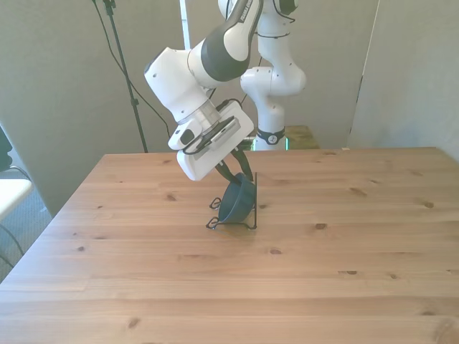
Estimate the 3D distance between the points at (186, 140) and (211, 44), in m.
0.19
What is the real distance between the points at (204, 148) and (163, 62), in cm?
19.0
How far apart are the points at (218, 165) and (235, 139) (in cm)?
7.4
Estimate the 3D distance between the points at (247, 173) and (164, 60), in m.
0.31
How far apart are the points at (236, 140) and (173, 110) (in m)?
0.16
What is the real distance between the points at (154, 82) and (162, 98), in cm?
3.5
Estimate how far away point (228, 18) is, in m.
0.57
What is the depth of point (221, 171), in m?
0.65
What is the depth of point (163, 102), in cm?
57.8
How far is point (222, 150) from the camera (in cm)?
63.6
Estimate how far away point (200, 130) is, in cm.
58.6
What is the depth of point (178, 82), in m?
0.55
